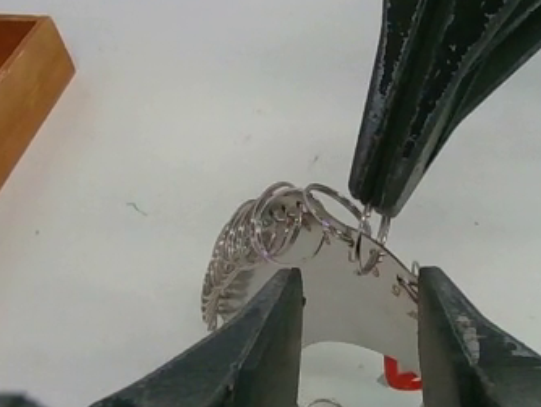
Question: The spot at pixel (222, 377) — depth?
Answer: The z-distance from the camera to the spot at pixel (222, 377) is 3.4 inches.

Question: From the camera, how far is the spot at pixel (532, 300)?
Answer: From the viewpoint of this photo, the spot at pixel (532, 300) is 12.2 inches away.

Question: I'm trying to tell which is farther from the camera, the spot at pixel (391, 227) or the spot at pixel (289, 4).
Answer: Between the spot at pixel (391, 227) and the spot at pixel (289, 4), the greater distance from the camera belongs to the spot at pixel (289, 4).

